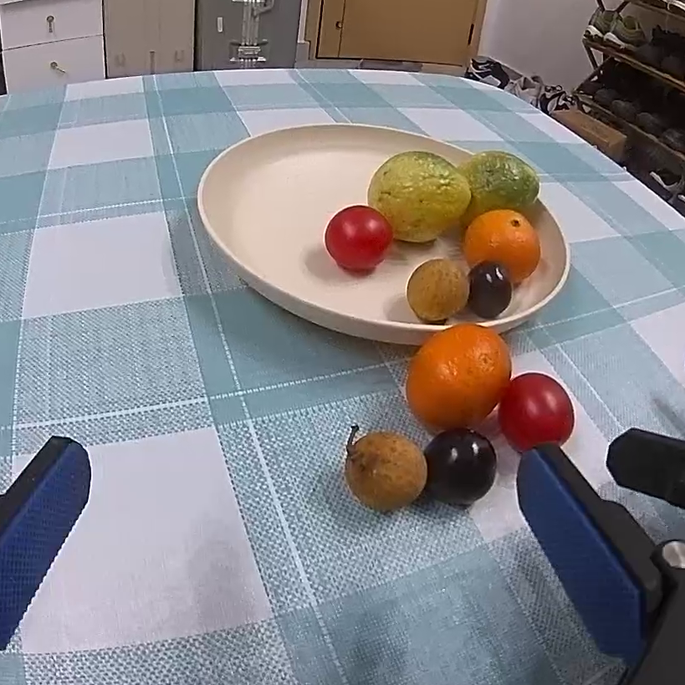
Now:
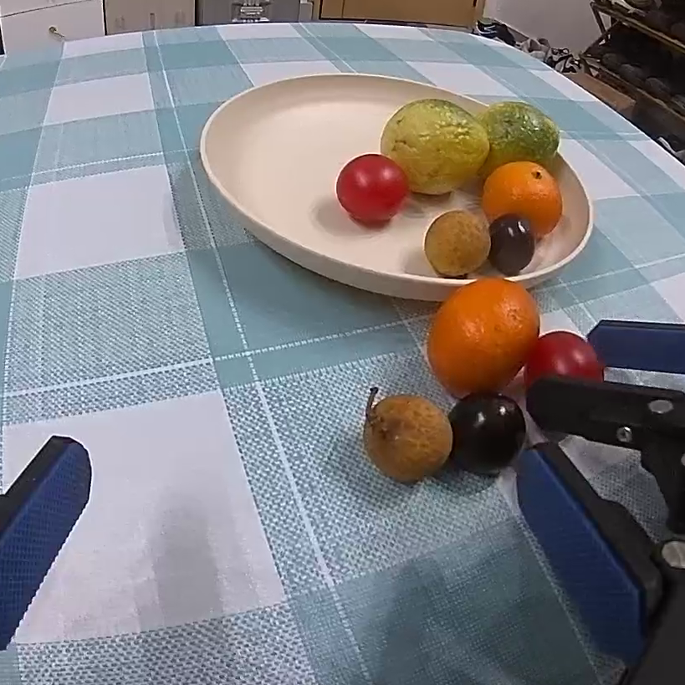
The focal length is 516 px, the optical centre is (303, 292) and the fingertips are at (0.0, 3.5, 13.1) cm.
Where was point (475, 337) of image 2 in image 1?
[449, 379]
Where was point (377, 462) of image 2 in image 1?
[358, 493]
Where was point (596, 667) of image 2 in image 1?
[568, 680]
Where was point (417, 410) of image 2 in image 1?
[394, 446]
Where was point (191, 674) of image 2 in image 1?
[186, 683]
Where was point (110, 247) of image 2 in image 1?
[111, 291]
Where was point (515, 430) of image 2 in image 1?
[487, 464]
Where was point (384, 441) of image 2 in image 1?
[363, 474]
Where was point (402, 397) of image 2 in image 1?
[381, 434]
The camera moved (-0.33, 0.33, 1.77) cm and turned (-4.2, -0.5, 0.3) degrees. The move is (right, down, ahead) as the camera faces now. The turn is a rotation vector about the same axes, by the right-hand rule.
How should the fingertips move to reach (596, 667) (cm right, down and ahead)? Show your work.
Match in image 1: (568, 680)
Lens distortion: too large to triangulate
Depth by eye ≈ 12.0 cm
Right of the camera ≈ 10.1 cm
Down from the camera ≈ 12.9 cm
Offset = (right, down, depth) - fingertips = (10.1, 12.9, 12.0) - (0.0, 3.5, 13.1) = (10.1, 9.4, -1.1) cm
Between the fingers? no
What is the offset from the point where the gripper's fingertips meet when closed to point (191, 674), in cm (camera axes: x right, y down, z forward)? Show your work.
Match in image 1: (186, 683)
Lens distortion: too large to triangulate
Depth by eye ≈ 11.9 cm
Right of the camera ≈ -3.3 cm
Down from the camera ≈ 11.3 cm
Offset = (right, down, depth) - fingertips = (-3.3, 11.3, 11.9) - (0.0, 3.5, 13.1) = (-3.3, 7.8, -1.2) cm
Between the fingers? no
